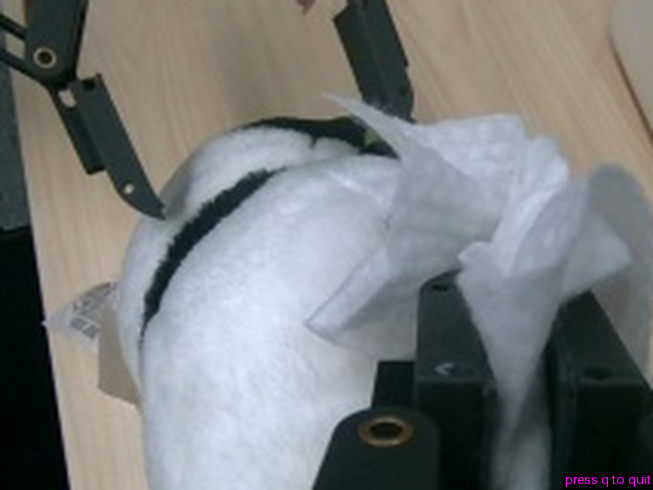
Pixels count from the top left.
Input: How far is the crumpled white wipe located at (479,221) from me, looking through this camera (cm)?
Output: 10.7cm.
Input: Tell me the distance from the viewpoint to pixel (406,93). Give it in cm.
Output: Somewhere near 20.9cm.
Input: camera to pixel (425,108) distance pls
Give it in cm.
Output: Depth: 37.0cm.
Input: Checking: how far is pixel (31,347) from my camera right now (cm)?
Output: Looks like 43.7cm.
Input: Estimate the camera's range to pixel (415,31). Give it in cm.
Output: 39.8cm from the camera.
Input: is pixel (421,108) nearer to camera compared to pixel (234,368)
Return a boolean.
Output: false
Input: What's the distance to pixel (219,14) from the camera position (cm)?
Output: 41.9cm from the camera.
